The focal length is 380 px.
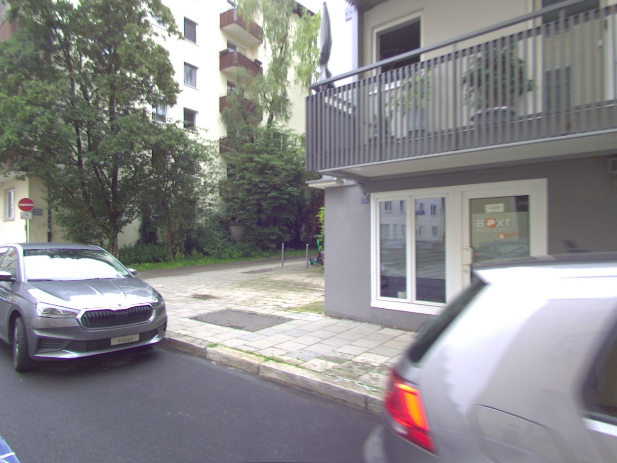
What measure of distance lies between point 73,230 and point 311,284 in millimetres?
10799

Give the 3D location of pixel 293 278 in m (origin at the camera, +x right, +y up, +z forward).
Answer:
(-0.51, -1.46, 12.39)

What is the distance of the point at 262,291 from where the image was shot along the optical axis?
9.95m

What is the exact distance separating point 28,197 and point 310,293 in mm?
14434

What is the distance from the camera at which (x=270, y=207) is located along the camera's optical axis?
20116mm

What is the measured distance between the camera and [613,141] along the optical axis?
4.50 metres

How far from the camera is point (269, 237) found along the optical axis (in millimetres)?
21987

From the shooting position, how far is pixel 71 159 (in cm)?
1468

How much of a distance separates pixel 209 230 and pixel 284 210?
183 inches

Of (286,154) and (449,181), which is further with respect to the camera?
(286,154)

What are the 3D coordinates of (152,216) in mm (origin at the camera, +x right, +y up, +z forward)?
(-7887, 724, 18907)

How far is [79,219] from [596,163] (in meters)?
17.4

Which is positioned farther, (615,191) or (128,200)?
(128,200)

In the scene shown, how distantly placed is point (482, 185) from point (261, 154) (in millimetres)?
16588

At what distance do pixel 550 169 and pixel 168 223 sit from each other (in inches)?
634

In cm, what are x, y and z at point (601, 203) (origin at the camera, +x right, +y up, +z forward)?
(327, 30, 457)

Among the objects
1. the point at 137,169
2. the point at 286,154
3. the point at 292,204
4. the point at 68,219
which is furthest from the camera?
the point at 292,204

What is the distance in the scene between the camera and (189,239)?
66.0 feet

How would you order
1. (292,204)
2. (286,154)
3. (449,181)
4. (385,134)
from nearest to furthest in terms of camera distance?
(385,134) → (449,181) → (286,154) → (292,204)

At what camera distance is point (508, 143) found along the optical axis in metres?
3.74

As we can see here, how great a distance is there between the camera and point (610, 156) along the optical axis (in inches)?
178

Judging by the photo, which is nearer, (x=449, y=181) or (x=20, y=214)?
(x=449, y=181)

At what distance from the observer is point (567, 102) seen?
3.49 m
